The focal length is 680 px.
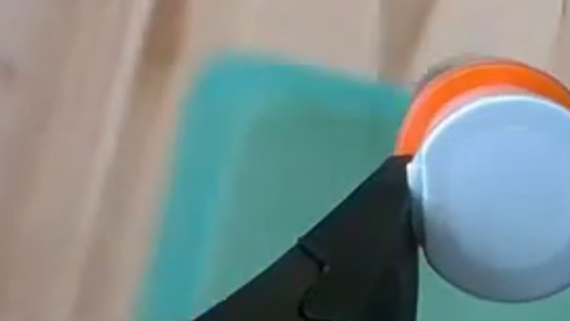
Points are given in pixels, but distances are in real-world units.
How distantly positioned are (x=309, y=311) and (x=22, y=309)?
0.28 metres

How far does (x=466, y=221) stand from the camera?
88mm

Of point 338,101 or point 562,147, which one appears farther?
point 338,101

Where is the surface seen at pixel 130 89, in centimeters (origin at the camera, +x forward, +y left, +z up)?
(30.8, 6.4, 3.1)

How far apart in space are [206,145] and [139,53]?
0.161ft

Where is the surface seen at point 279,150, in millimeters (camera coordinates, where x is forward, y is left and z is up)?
(303, 1, 5)

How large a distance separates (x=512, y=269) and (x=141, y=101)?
0.792 ft

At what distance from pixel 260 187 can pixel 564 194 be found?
0.22 metres

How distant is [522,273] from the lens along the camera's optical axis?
8.7 centimetres

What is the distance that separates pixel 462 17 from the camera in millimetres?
292

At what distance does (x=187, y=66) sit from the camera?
1.001 feet

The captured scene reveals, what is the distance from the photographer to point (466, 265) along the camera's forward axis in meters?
0.09

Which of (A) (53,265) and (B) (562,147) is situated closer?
(B) (562,147)

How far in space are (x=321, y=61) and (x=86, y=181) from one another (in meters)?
0.11

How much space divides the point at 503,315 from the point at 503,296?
0.22 m

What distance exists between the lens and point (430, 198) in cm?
8.9

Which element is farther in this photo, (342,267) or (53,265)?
(53,265)

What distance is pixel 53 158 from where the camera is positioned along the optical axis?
0.31 m

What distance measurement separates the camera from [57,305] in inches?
12.36

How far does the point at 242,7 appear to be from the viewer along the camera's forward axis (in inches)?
11.89

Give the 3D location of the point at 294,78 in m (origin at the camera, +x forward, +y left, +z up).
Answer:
(0.301, -0.005, 0.036)
